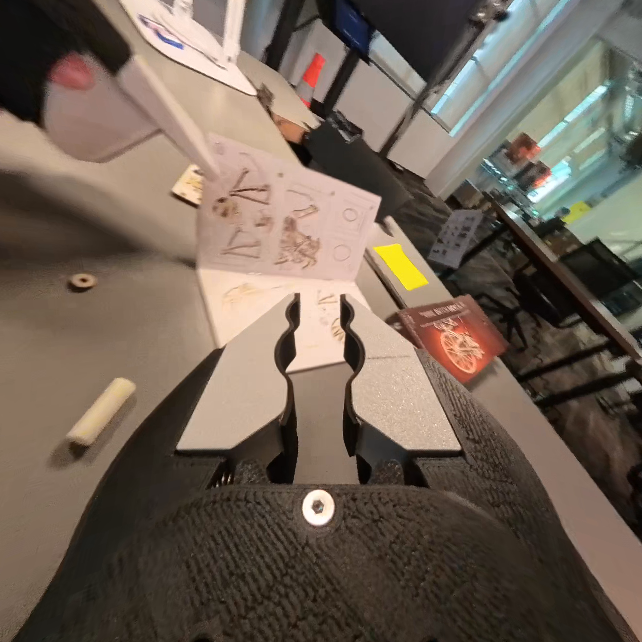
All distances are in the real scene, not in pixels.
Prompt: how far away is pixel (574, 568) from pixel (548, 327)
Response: It comes to 5023 millimeters.

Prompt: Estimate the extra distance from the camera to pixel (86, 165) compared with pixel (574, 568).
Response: It's 145 millimeters deeper.

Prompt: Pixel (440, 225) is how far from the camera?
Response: Approximately 3773 millimeters.

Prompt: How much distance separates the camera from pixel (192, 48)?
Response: About 421 millimeters.

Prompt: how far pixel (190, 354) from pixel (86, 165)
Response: Close to 163 millimeters.

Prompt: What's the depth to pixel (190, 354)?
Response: Looks like 155 millimeters.

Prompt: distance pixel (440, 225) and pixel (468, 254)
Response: 1725 millimeters or so.

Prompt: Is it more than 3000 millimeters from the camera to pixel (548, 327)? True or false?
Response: true

